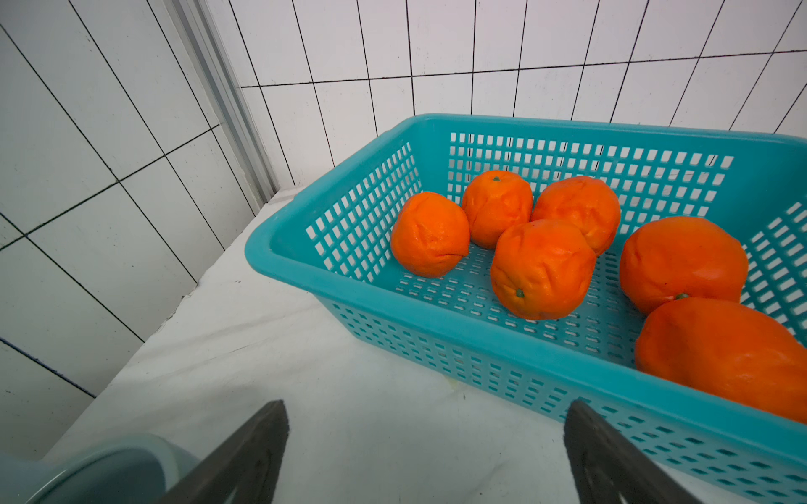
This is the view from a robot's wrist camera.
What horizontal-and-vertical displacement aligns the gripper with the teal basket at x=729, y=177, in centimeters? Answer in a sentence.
Shift 25.0 cm right and 3.7 cm up.
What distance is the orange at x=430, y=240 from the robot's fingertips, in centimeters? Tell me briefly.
13.6 cm, roughly.
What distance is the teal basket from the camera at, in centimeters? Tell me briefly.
22.6 cm or so.
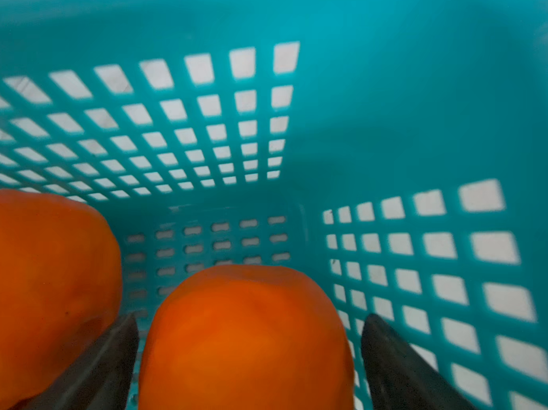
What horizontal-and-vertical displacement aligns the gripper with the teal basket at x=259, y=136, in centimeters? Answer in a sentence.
Shift 0.6 cm right and 5.7 cm up.
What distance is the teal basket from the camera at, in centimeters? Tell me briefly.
9.6 cm or so.
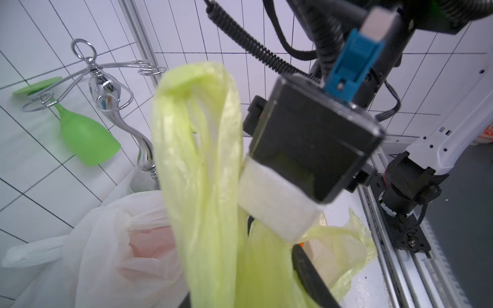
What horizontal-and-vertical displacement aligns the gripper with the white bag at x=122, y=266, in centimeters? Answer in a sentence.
Shift 21.0 cm left and 18.3 cm down.
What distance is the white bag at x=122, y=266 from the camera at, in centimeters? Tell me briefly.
27.2 cm or so.
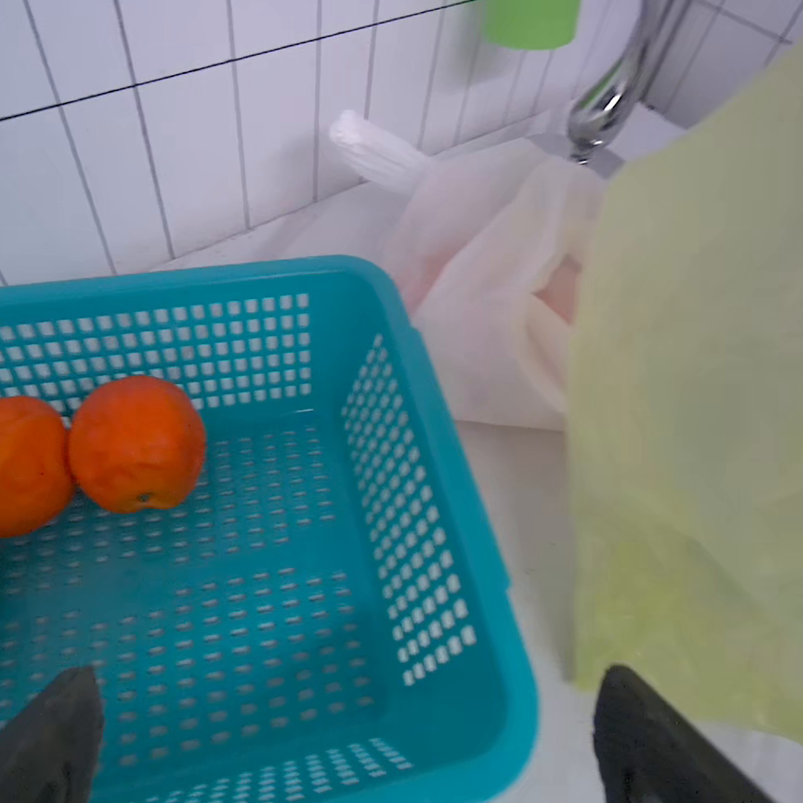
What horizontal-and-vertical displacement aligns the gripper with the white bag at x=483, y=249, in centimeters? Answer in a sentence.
Shift 9.0 cm right and 0.4 cm up.
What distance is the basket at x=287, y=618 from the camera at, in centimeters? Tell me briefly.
30.7 cm or so.
